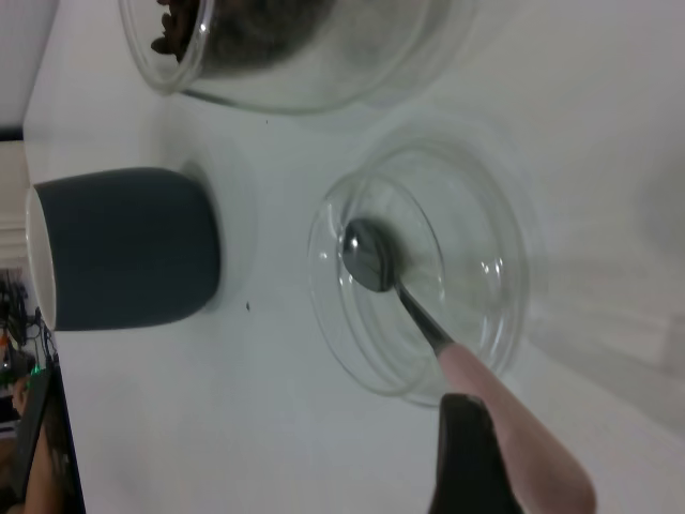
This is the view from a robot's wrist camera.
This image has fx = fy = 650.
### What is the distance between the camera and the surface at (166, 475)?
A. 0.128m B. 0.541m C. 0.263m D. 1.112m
B. 0.541m

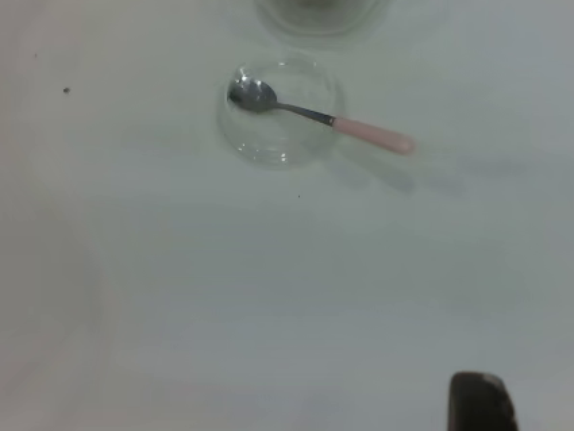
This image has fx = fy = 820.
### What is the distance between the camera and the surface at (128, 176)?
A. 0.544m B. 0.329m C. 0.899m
A. 0.544m

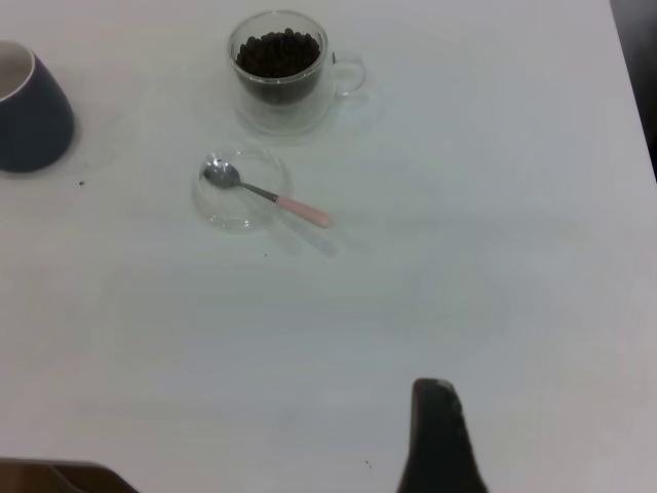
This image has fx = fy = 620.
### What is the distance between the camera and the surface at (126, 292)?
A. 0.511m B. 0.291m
A. 0.511m

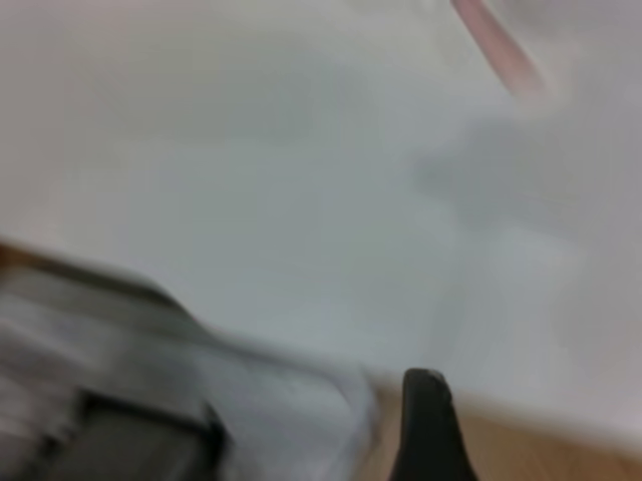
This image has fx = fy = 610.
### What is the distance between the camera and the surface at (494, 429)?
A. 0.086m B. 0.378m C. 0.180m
B. 0.378m

